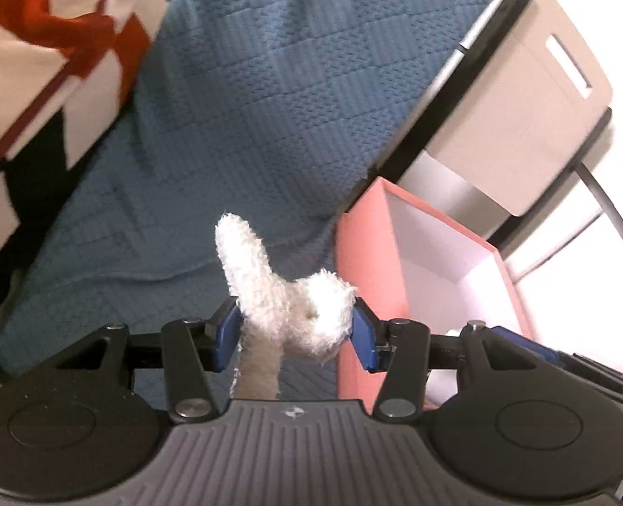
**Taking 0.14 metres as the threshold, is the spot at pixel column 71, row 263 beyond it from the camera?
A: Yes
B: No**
A: Yes

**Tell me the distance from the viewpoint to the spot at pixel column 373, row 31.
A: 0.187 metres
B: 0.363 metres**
B: 0.363 metres

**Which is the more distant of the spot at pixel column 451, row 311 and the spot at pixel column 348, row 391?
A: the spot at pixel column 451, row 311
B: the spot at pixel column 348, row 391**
A: the spot at pixel column 451, row 311

